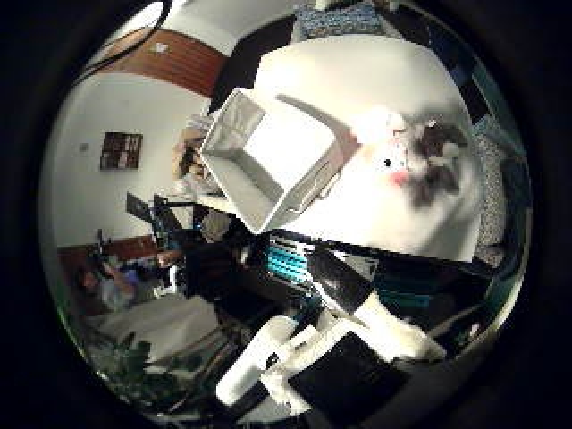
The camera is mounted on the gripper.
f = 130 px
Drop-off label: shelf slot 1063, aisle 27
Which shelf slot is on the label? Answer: Slot 1063.
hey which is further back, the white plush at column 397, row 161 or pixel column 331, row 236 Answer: Pixel column 331, row 236
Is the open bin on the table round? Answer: No, it's rectangular.
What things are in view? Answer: A pale open bin, a fluffy toy, a white table, patterned chairs, robot parts, a wall picture, a plant and a person in the background.
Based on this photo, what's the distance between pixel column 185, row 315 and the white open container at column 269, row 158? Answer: 248.3 centimetres
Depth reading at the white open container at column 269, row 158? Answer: 42.0 centimetres
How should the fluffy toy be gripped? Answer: Gently, around its soft body.
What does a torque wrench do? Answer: It tightens a bolt or nut to a set amount of torque.
